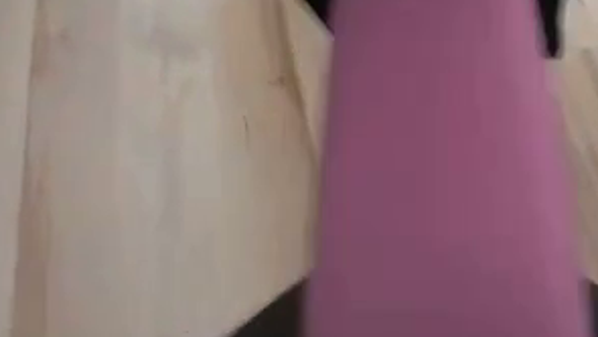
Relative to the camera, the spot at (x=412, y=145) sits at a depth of 3 inches.
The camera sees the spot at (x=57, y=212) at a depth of 13 inches.
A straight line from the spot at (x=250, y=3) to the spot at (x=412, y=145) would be 13 inches long.
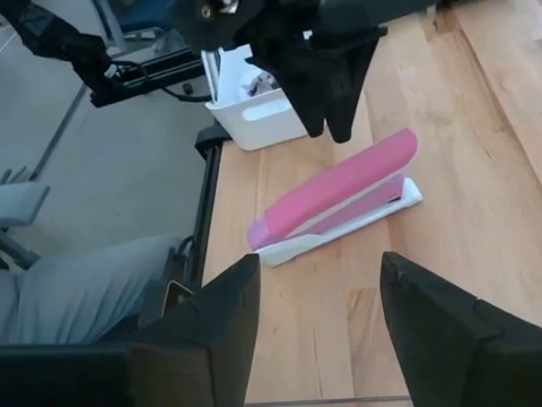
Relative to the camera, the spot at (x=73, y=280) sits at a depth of 24 inches.
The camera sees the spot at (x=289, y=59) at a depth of 11 inches.
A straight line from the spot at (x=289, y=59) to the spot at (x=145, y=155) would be 75 inches long.
